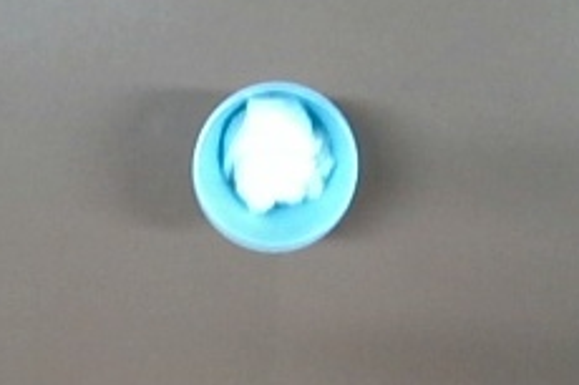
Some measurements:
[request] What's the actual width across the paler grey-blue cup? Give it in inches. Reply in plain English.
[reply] It's about 3.3 inches across.
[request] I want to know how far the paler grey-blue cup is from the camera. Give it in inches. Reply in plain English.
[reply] Somewhere near 19.7 inches.
